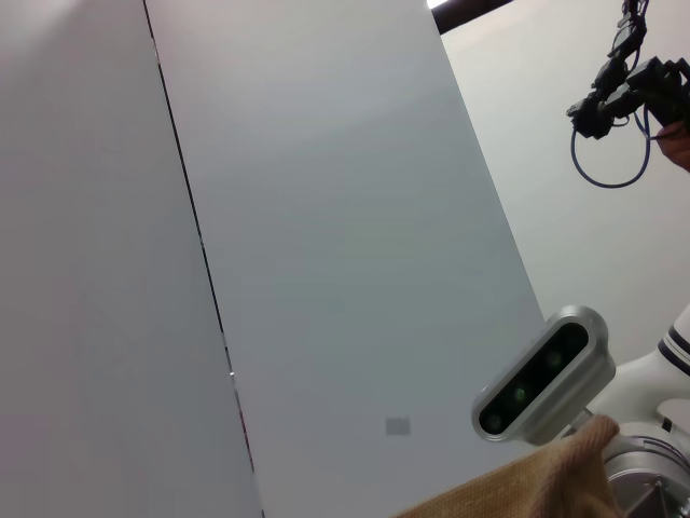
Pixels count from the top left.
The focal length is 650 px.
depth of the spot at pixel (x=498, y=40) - 76.3 inches.
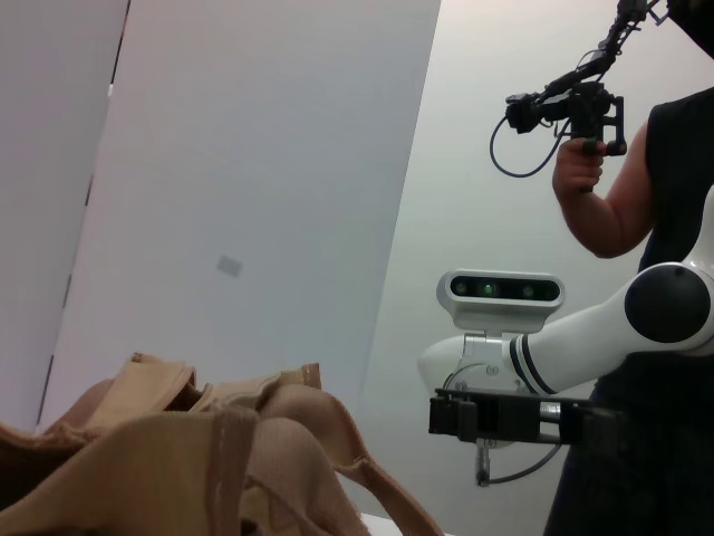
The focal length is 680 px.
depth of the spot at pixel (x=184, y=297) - 32.8 inches.
